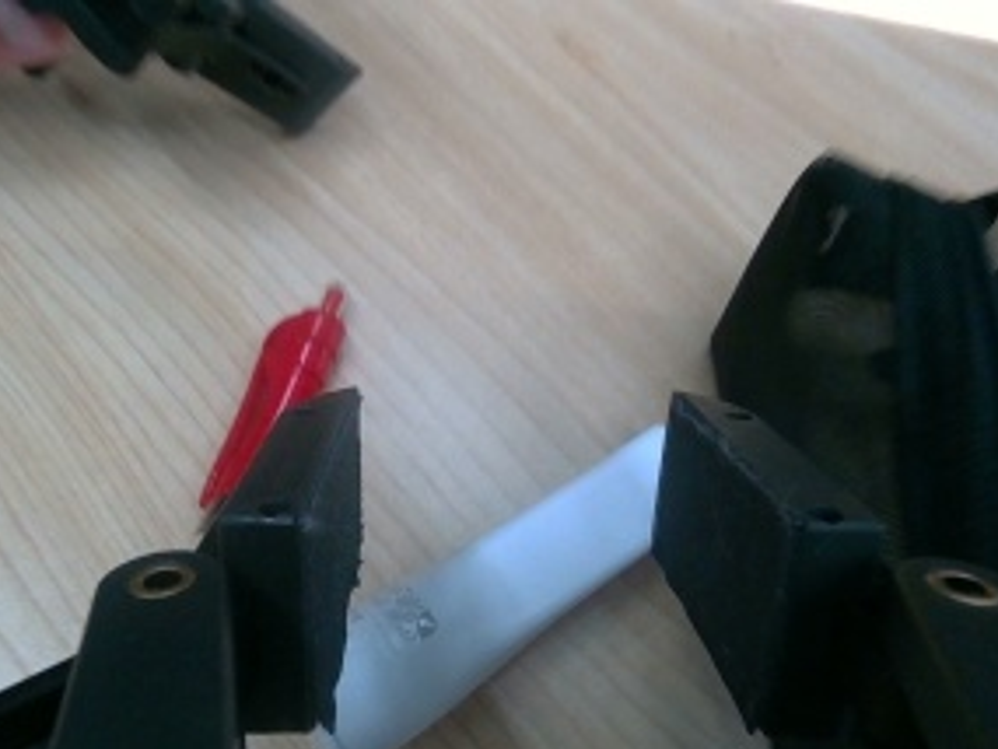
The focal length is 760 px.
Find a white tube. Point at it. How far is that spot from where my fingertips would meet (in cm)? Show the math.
Where the fingertips would meet: pixel (496, 463), depth: about 11.2 cm
White tube: pixel (520, 579), depth: about 13.6 cm
Ahead = object depth - fingertip depth = 13.6 - 11.2 = 2.4 cm
Right of the fingertips: about 0.6 cm
Down from the fingertips: about 2.2 cm
Distance = sqrt(ahead^2 + right^2 + down^2) = sqrt(2.4^2 + 0.6^2 + 2.2^2) = 3.3 cm
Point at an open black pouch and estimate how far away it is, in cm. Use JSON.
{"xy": [905, 330], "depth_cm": 10.7}
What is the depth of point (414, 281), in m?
0.19
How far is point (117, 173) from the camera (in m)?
0.20
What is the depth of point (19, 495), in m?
0.15
